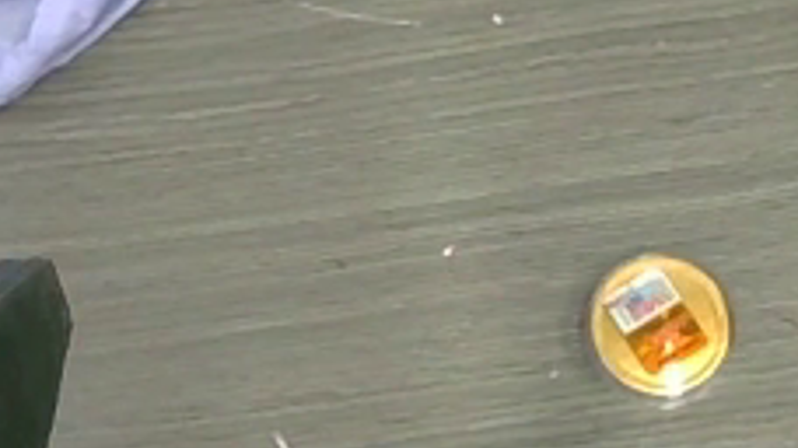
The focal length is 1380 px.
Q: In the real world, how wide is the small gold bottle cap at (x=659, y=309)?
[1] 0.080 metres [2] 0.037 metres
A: 2
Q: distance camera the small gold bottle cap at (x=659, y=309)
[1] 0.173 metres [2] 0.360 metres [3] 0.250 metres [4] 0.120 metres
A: 2
